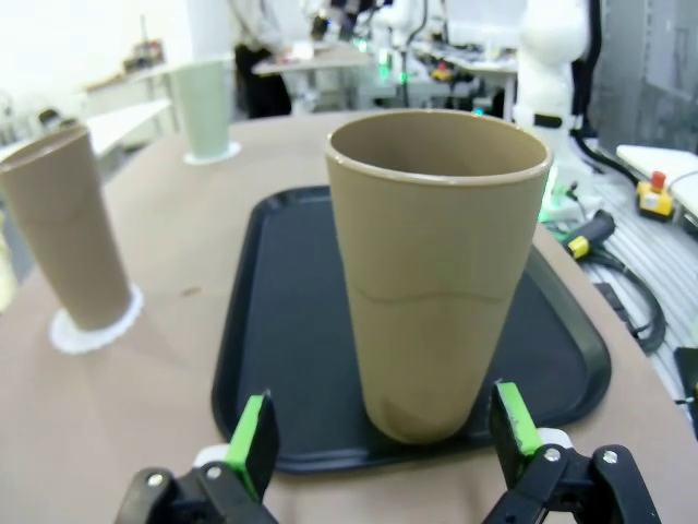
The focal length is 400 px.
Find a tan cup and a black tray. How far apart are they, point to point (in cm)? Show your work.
Tan cup: pixel (437, 190), depth ≈ 10.6 cm
Black tray: pixel (287, 344), depth ≈ 27.5 cm
Offset across the image ≈ 10.1 cm
Depth offset = 27.5 - 10.6 = 16.9 cm
Total distance = √(offset across the image² + depth offset²) = √(10.1² + 16.9²) = 19.7 cm
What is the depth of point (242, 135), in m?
0.713
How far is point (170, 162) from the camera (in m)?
0.628
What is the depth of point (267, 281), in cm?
33.5
